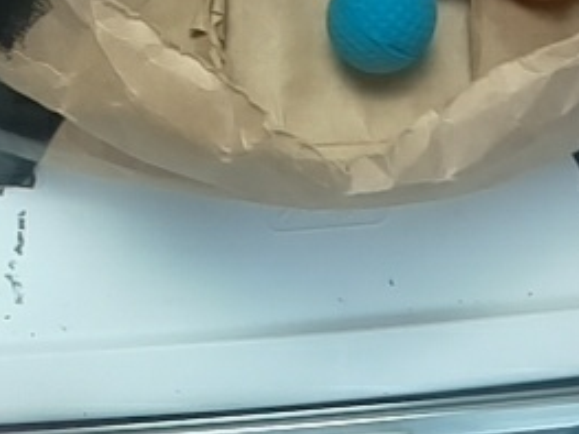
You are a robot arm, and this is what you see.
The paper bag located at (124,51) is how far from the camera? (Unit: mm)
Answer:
156 mm
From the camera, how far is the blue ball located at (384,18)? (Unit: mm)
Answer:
259 mm
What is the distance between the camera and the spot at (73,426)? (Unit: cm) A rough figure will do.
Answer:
27 cm
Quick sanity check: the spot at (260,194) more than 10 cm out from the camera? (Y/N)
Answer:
Y
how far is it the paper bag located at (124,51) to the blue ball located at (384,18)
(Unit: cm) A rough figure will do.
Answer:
13 cm
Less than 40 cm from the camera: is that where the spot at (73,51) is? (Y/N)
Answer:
Y
